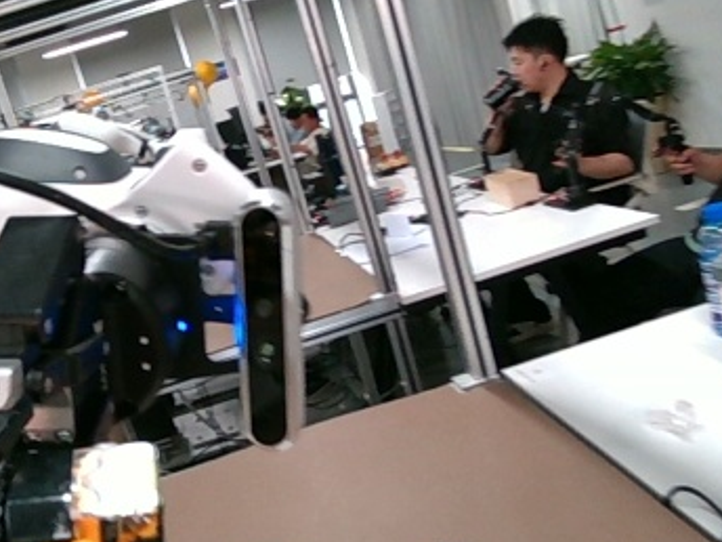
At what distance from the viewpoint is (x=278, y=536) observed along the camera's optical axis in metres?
1.08

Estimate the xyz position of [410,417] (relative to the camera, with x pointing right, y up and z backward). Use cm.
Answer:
(7.7, -23.8, -134.8)

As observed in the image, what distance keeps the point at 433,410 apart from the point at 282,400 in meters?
1.02

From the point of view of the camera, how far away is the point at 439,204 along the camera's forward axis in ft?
4.49

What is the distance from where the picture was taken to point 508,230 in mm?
2504

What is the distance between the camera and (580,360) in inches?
55.52

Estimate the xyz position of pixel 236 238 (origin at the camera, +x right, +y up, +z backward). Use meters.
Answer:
(-0.056, 0.015, -0.360)

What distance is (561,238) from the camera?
228.4 centimetres

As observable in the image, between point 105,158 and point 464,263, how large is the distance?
102.7cm

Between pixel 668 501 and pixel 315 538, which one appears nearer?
pixel 668 501

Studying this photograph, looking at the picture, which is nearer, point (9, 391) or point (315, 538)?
point (9, 391)

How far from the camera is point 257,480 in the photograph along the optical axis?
1.26 m

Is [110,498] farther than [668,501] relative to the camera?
No

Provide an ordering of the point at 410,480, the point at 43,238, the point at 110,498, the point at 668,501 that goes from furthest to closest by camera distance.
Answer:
the point at 410,480 → the point at 668,501 → the point at 43,238 → the point at 110,498

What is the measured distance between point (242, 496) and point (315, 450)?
0.15 m

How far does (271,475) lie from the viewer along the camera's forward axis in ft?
4.13

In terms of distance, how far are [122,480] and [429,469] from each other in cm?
88.9

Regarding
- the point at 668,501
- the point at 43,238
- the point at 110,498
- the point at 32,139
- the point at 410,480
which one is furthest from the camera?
the point at 410,480

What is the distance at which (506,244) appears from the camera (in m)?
2.35

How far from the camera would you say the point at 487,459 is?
115.8 centimetres

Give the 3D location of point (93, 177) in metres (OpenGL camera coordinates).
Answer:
(-0.136, 0.048, -0.400)

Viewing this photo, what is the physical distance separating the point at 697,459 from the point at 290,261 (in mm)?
846

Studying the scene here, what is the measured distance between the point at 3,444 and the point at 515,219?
2.39 m
